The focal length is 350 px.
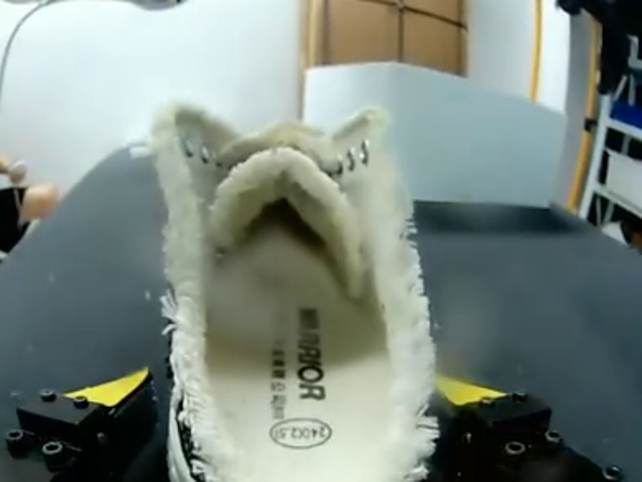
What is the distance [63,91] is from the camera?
1.117 m

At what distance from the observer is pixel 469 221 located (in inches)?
13.02

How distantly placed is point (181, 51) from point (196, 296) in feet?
4.889

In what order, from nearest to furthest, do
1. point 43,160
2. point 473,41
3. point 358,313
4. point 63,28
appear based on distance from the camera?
1. point 358,313
2. point 63,28
3. point 43,160
4. point 473,41

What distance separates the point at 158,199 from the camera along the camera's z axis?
0.315m

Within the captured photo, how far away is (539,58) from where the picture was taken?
111.5 centimetres

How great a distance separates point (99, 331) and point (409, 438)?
14.8 cm

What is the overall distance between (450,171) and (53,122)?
1618 mm

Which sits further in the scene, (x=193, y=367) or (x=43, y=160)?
(x=43, y=160)

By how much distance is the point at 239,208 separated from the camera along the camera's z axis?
120 mm

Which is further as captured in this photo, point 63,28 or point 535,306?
point 63,28

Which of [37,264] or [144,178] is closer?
[37,264]

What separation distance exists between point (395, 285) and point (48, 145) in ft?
5.681

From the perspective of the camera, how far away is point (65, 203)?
0.979 feet

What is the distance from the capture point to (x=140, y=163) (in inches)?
17.84

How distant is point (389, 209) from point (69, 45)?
1663mm

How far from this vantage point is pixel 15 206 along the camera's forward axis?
921 mm

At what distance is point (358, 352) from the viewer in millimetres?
107

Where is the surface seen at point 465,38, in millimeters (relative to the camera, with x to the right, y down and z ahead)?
(733, -998, 1410)

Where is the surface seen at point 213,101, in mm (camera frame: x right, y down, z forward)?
(-446, -601, 1352)

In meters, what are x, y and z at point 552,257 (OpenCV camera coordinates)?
(0.217, 0.013, 0.274)

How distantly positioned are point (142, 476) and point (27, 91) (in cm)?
175.3

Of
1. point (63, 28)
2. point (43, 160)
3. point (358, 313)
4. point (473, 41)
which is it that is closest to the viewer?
point (358, 313)
